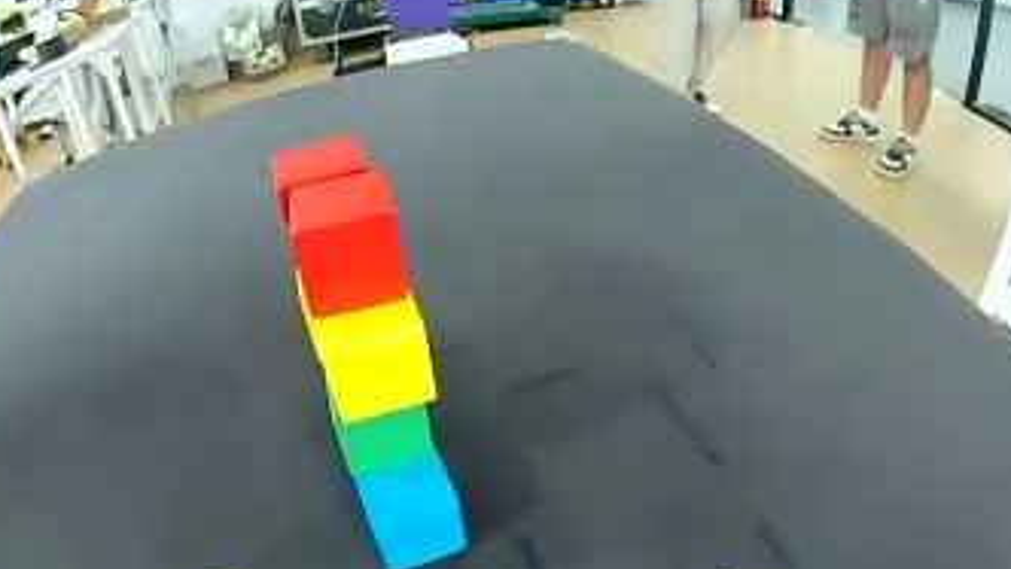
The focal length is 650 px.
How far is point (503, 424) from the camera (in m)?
0.267
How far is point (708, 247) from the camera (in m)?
0.349
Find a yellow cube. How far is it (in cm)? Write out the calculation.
Location: (379, 369)
Edge pixels: (319, 355), (425, 329)
Apparent size = √((425 - 319)² + (355 - 329)²) = 109 px
Real size ≈ 3.1 cm
Depth = focal length × real size / apparent size = 650 × 3.1 / 109 = 18.5 cm
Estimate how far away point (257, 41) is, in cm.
314.2
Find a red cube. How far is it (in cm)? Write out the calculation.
Location: (345, 232)
Edge pixels: (293, 255), (400, 232)
Apparent size = √((400 - 293)² + (255 - 232)²) = 109 px
Real size ≈ 3.1 cm
Depth = focal length × real size / apparent size = 650 × 3.1 / 109 = 18.5 cm
